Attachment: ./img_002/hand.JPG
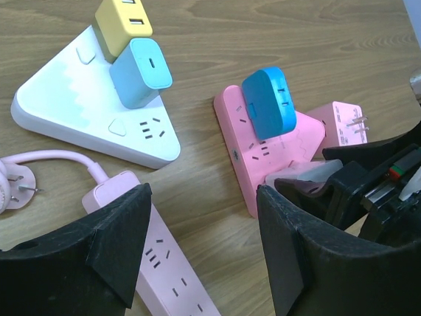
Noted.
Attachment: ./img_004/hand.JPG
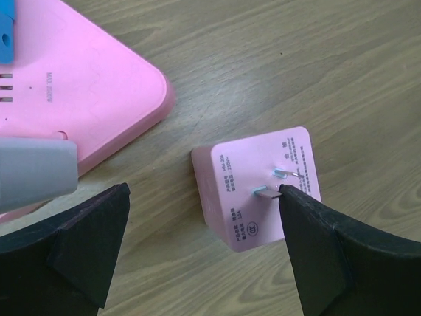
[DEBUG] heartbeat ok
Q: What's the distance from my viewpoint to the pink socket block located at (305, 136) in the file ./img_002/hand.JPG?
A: about 33.0 cm
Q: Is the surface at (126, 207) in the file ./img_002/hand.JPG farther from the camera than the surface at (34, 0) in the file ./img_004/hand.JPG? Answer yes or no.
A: no
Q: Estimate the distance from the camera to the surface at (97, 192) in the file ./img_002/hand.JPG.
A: about 22.4 cm
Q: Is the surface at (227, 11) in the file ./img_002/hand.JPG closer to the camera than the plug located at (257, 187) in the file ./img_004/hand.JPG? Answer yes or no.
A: no
